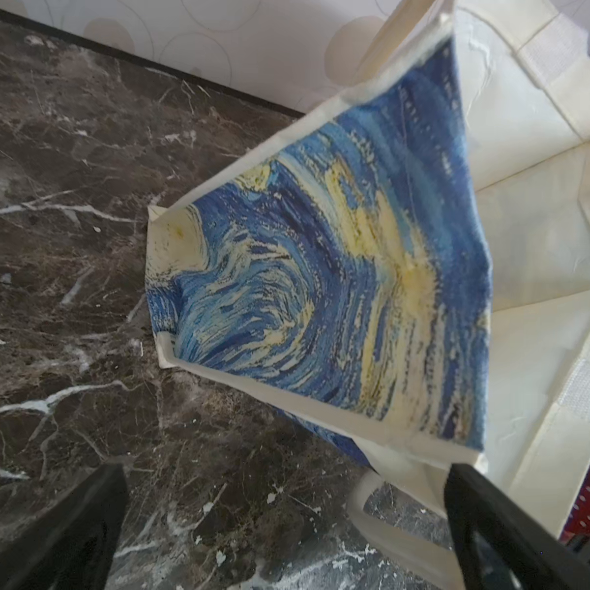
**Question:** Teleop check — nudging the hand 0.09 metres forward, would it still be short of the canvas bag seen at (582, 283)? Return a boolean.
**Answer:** true

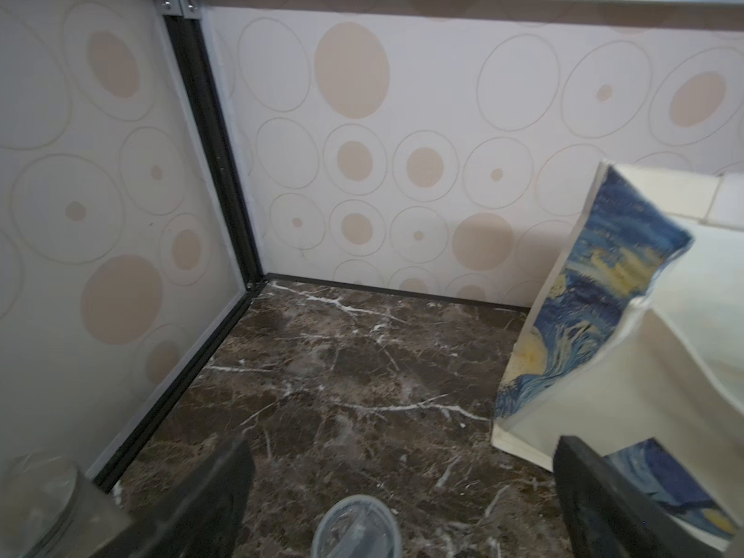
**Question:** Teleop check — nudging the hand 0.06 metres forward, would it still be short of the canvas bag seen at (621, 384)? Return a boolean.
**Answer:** true

